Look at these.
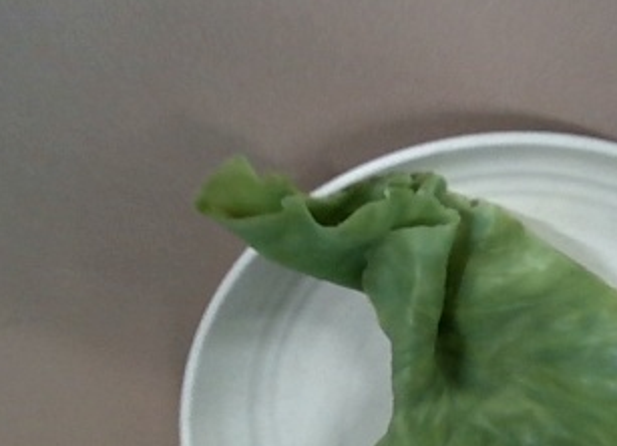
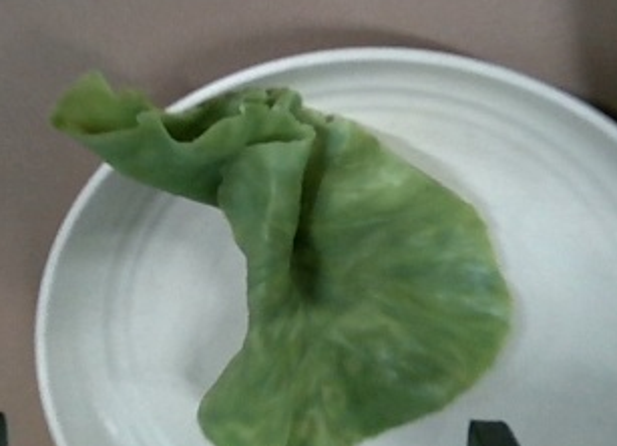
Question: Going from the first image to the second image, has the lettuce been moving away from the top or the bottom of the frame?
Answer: The bottom.

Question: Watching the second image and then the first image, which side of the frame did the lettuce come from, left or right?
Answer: Left.

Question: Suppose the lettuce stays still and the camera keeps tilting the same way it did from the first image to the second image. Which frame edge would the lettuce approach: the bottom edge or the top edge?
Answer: The top edge.

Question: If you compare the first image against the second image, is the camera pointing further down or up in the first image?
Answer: Up.

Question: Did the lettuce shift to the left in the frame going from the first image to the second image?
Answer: Yes.

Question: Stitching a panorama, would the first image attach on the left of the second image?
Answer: Yes.

